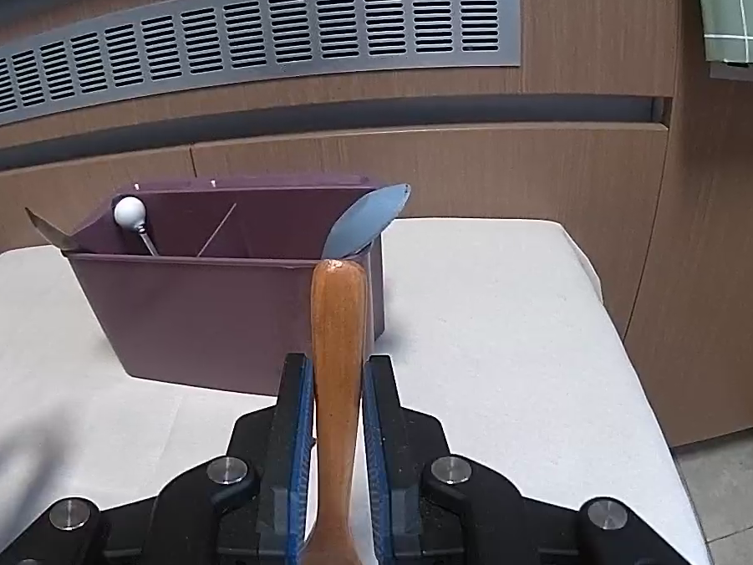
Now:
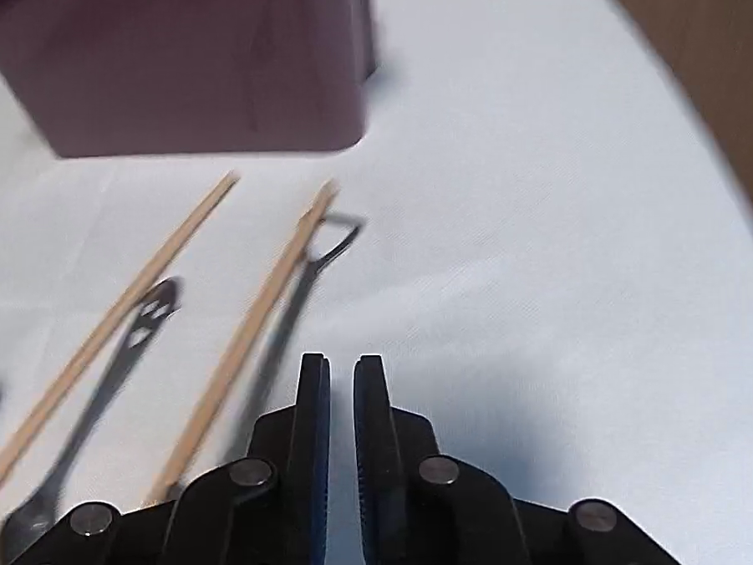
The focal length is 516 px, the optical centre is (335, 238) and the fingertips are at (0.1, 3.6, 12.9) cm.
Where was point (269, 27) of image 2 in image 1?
[315, 322]
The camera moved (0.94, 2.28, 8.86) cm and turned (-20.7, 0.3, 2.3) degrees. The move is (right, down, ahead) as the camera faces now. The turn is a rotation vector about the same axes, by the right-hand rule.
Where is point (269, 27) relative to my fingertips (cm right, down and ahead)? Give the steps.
Same point in image 1: (315, 322)
Lens distortion: too large to triangulate
Depth ≈ 17.1 cm
Right of the camera ≈ -2.3 cm
Down from the camera ≈ -7.5 cm
From the fingertips = (right, down, depth) − fingertips = (-2.3, -7.5, 17.1) − (0.1, 3.6, 12.9) = (-2.4, -11.1, 4.2) cm
Between the fingers? no
